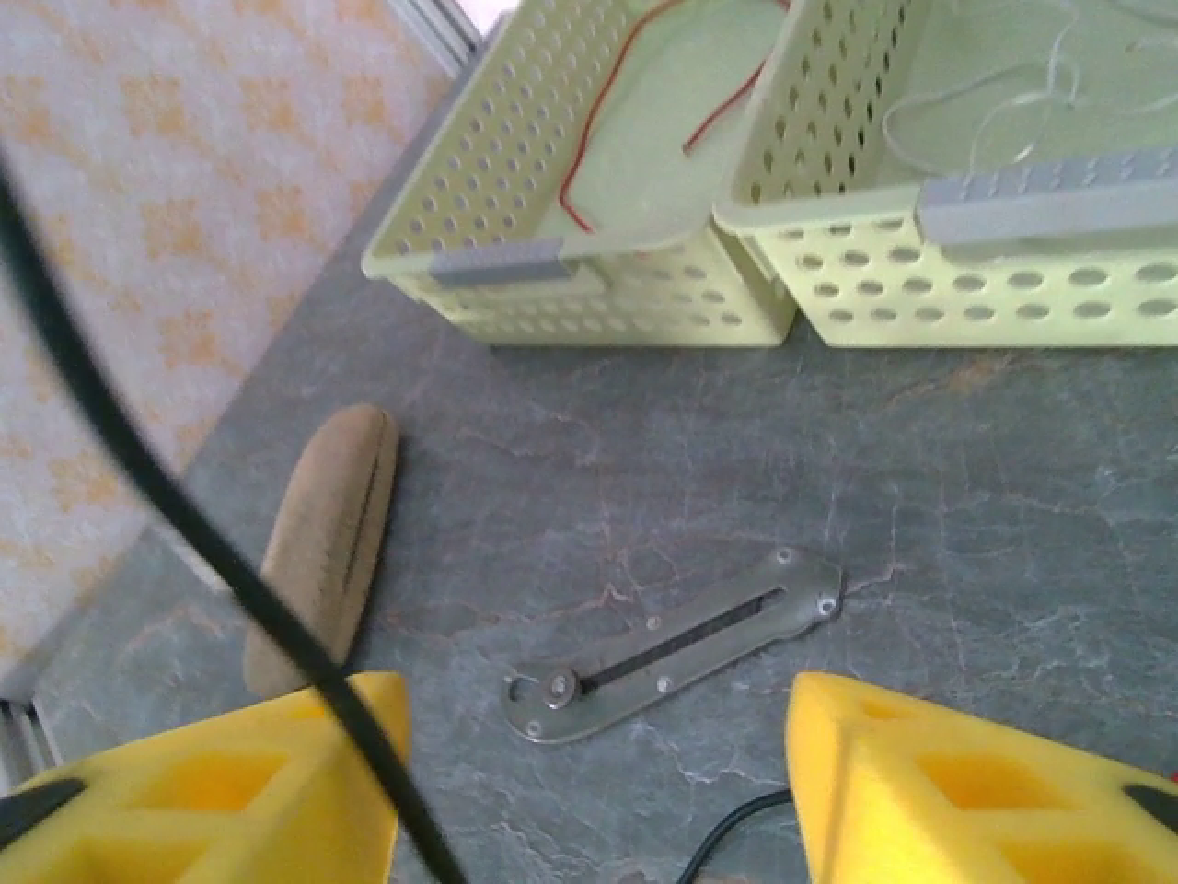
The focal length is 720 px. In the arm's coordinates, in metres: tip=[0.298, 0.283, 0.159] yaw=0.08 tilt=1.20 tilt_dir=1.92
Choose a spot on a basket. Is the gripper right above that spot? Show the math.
Basket: pixel (819, 201)
Spot straight below the gripper: (900, 847)
Offset right in the image ≈ 0.039 m, ignoring height (the point only appears left of the landing spot because of the viewpoint)
Offset up in the image ≈ 0.143 m
Image right, in the arm's axes = (cos(yaw), sin(yaw)) = (cos(0.08), sin(0.08)) = (0.997, 0.080)
Image up, in the arm's axes = (-sin(yaw), cos(yaw)) = (-0.080, 0.997)
Move = offset right × image right + offset up × image up = 0.039 × (0.997, 0.080) + 0.143 × (-0.080, 0.997) = (0.027, 0.146) m
Target = tip + move = (0.298, 0.283) + (0.027, 0.146) = (0.325, 0.429) m
Length of the move = √(0.027² + 0.146²) = 0.148 m
Lined up (within 0.02 m)? 0.148 ≥ 0.02, so no
